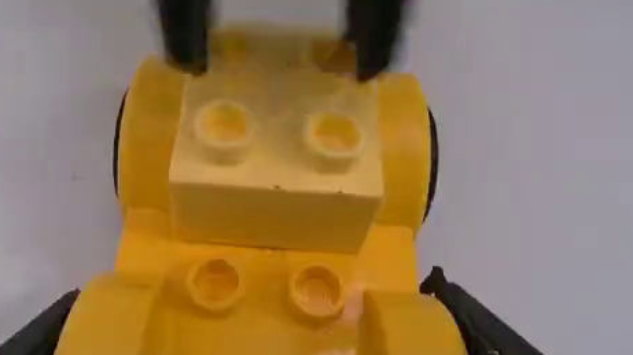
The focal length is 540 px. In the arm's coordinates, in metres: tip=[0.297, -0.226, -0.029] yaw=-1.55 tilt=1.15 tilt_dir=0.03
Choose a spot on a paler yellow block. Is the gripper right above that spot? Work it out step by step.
Paler yellow block: at (278, 217)
Where the gripper would land: (260, 316)
Offset right in the image ≈ 0.004 m
Offset up in the image ≈ 0.009 m
Image right, in the arm's axes = (cos(yaw), sin(yaw)) = (cos(-1.55), sin(-1.55)) = (0.021, -1.000)
Image up, in the arm's axes = (-sin(yaw), cos(yaw)) = (1.000, 0.021)
Move = offset right × image right + offset up × image up = 0.004 × (0.021, -1.000) + 0.009 × (1.000, 0.021) = (0.009, -0.004) m
Goal = tip + move = (0.297, -0.226) + (0.009, -0.004) = (0.306, -0.230) m
Length of the move = √(0.009² + (-0.004)²) = 0.010 m
Lined up (within 0.02 m)? 0.010 < 0.02, so yes
